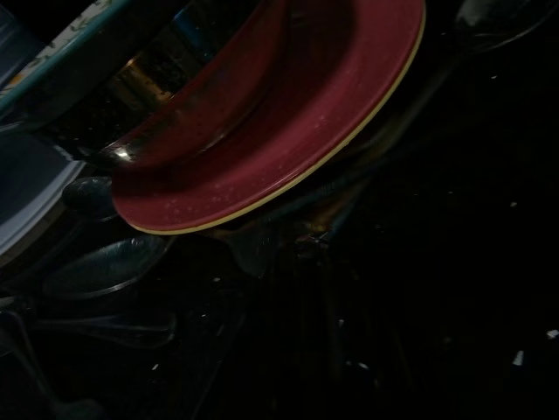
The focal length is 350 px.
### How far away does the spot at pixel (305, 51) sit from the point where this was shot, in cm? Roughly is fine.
18 cm

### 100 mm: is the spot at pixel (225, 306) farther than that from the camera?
Yes

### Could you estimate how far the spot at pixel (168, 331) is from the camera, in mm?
155 mm

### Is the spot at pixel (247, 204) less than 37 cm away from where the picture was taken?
Yes

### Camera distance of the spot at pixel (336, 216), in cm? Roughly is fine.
14 cm

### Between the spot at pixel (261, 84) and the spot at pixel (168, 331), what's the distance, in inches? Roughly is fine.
5 in

